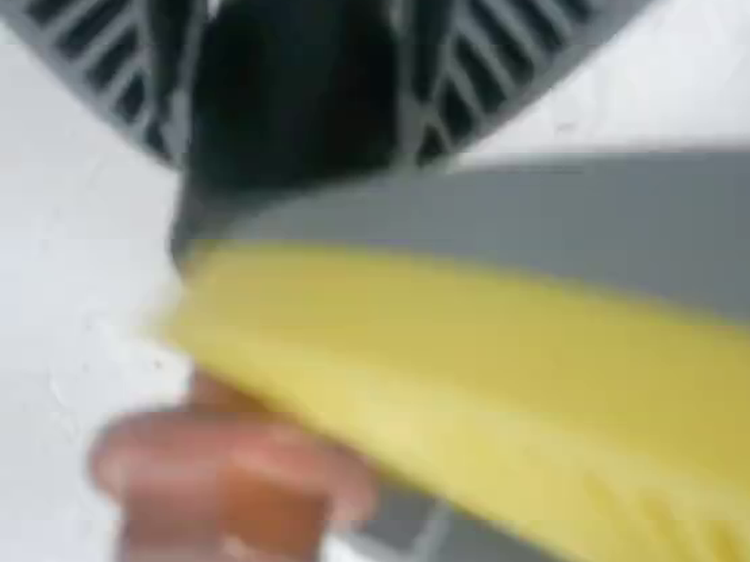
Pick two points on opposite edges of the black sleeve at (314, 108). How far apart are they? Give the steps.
Physical span ≈ 2.8 cm
Endpoints: (193, 105), (395, 110)
Span in pixels = √((395 - 193)² + (110 - 105)²) = 202 px
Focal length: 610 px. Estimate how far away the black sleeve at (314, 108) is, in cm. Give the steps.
Depth = focal length × physical span / span in pixels = 610 × 2.8 / 202 = 8.5 cm
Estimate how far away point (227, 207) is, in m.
0.079
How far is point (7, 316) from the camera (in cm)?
24.0
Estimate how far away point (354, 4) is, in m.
0.088
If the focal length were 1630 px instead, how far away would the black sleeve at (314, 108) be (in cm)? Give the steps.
Depth = focal length × physical span / span in pixels = 1630 × 2.8 / 202 = 22.6 cm
